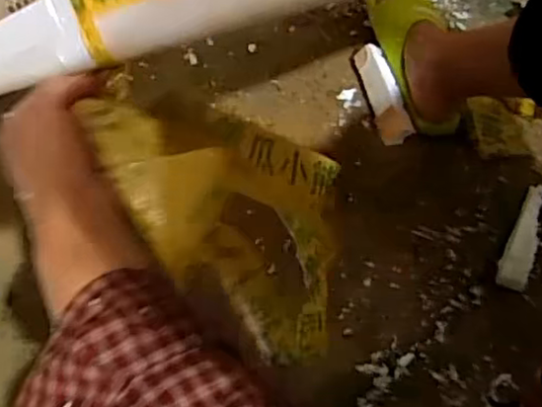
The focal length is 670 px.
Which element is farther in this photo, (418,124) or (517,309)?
(418,124)

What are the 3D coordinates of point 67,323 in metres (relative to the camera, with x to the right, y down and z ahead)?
(-0.098, 0.058, 0.328)

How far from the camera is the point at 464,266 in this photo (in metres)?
0.79

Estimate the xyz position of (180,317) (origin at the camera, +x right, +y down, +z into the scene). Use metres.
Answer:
(-0.045, 0.056, 0.332)

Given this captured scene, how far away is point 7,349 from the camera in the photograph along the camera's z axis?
79.4cm

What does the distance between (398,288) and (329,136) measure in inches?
8.71

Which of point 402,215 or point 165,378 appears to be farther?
point 402,215

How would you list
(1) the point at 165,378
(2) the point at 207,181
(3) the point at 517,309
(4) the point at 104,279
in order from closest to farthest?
1. (1) the point at 165,378
2. (4) the point at 104,279
3. (2) the point at 207,181
4. (3) the point at 517,309

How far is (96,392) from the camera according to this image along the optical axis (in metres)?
0.29

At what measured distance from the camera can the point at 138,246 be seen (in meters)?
0.38

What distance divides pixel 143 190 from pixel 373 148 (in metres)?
0.54

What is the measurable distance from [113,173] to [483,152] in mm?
579

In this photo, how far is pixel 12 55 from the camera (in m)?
0.49

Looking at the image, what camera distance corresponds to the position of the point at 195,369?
0.31 metres

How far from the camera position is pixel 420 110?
0.82m

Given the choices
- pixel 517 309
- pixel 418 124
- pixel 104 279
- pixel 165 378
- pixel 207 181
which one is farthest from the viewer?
pixel 418 124

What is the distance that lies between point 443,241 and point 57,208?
54.7 cm

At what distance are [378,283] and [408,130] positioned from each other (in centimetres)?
19.9

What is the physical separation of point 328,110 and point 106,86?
488mm

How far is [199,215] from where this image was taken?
379 mm

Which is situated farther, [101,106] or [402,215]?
[402,215]

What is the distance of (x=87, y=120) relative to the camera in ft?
1.30

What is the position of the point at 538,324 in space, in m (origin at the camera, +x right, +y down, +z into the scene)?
(0.306, 0.138, 0.749)
